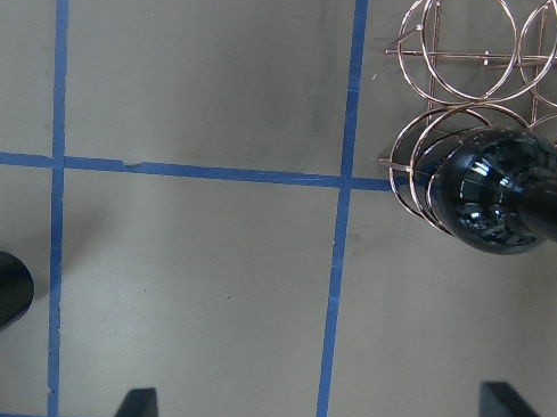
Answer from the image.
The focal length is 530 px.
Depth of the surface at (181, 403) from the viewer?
19.0 in
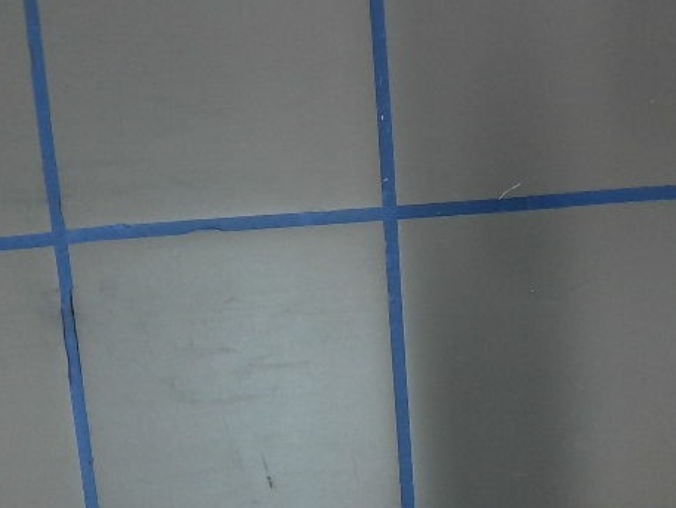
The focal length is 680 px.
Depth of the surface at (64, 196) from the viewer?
19.9 in
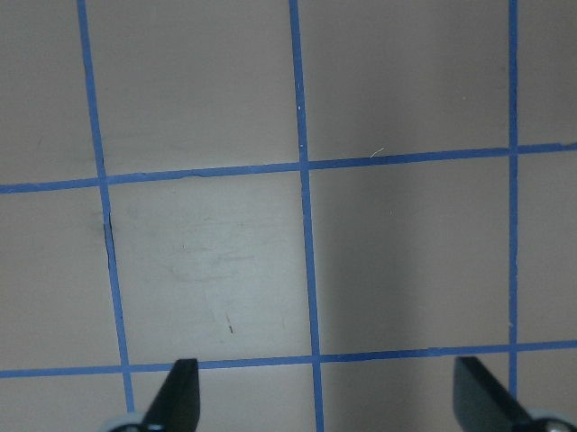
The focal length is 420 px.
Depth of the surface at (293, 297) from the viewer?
20.0 in
